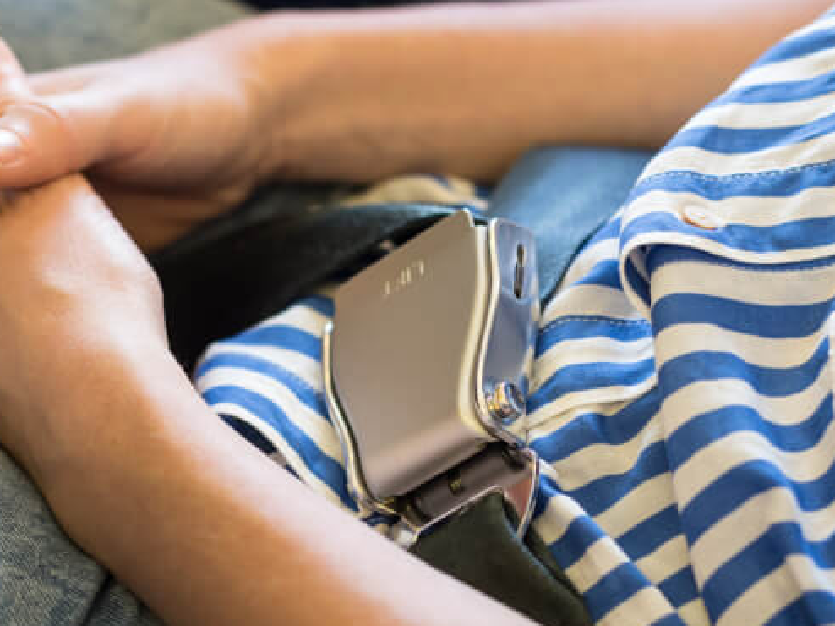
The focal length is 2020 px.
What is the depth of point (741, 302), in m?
0.430
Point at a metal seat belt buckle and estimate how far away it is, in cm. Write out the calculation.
Pixel: (436, 374)
Edges: (409, 543), (458, 212)
Size in pixels = √((458 − 409)² + (543 − 212)²) = 335 px
Actual size ≈ 7.2 cm
Depth = focal length × actual size ÷ size in pixels = 2020 × 7.2 ÷ 335 = 43.4 cm
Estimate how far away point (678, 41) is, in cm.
55.2
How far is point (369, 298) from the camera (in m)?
0.459
